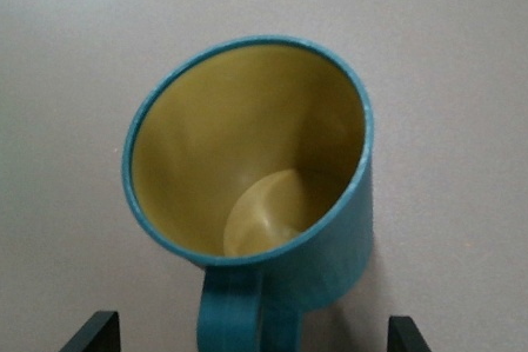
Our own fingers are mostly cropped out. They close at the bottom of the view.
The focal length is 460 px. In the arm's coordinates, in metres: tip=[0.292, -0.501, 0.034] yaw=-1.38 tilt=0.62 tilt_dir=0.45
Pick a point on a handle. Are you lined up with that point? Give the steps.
Handle: pixel (245, 333)
Spot straight below the gripper: (254, 339)
Offset right in the image ~ 0.008 m
Offset up in the image ~ -0.005 m
Image right, in the arm's axes = (cos(yaw), sin(yaw)) = (cos(-1.38), sin(-1.38)) = (0.190, -0.982)
Image up, in the arm's axes = (-sin(yaw), cos(yaw)) = (0.982, 0.190)
Move = offset right * image right + offset up * image up = 0.008 * (0.190, -0.982) + (-0.005) * (0.982, 0.190) = (-0.003, -0.009) m
New position = tip + move = (0.292, -0.501) + (-0.003, -0.009) = (0.289, -0.510) m
Distance to move = sqrt((-0.003)**2 + (-0.009)**2) = 0.009 m
Lined up (within 0.02 m)? 0.009 < 0.02, so yes
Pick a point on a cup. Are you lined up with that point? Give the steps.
Cup: pixel (247, 153)
Spot straight below the gripper: (254, 339)
Offset right in the image ~ -0.008 m
Offset up in the image ~ 0.087 m
Image right, in the arm's axes = (cos(yaw), sin(yaw)) = (cos(-1.38), sin(-1.38)) = (0.190, -0.982)
Image up, in the arm's axes = (-sin(yaw), cos(yaw)) = (0.982, 0.190)
Move = offset right * image right + offset up * image up = -0.008 * (0.190, -0.982) + 0.087 * (0.982, 0.190) = (0.084, 0.024) m
New position = tip + move = (0.292, -0.501) + (0.084, 0.024) = (0.376, -0.477) m
Distance to move = sqrt(0.084**2 + 0.024**2) = 0.087 m
Lined up (within 0.02 m)? 0.087 >= 0.02, so no
